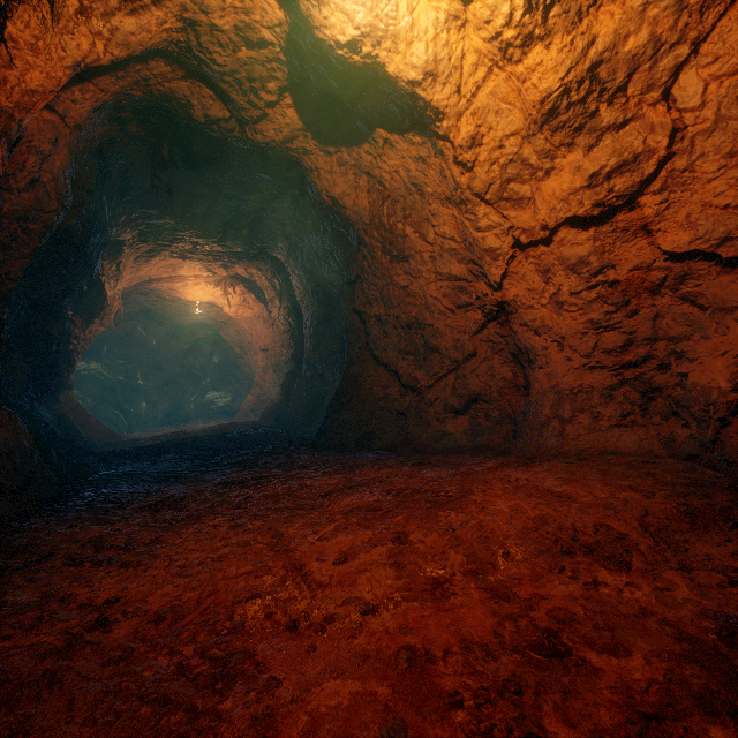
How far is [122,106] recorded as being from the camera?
484 cm

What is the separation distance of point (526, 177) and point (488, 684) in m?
4.10

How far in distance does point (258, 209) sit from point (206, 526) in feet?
23.0

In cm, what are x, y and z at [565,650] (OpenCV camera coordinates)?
(68, 98, 128)

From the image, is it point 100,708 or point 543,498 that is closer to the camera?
point 100,708

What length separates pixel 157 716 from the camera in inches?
45.1

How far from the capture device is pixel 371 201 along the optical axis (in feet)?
18.1

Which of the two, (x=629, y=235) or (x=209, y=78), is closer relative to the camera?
(x=629, y=235)

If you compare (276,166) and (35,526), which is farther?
(276,166)

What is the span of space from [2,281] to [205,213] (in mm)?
4403

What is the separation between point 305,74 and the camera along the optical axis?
13.7ft

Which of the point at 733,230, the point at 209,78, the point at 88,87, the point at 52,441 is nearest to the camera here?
the point at 733,230

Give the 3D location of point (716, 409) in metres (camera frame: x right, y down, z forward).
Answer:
(2.57, 0.30, 2.72)

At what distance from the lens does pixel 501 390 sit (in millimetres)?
4652

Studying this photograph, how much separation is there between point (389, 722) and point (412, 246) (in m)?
5.13

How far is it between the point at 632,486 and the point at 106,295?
1022 cm

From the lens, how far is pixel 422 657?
4.20ft

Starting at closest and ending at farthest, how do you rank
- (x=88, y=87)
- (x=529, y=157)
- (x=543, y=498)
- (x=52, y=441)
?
(x=543, y=498) < (x=529, y=157) < (x=88, y=87) < (x=52, y=441)

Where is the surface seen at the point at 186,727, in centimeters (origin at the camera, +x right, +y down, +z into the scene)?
(-54, 106, 109)

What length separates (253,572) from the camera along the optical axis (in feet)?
6.49

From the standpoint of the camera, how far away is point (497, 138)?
3.78 metres

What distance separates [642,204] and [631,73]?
995 mm

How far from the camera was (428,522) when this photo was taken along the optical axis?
2.27 m
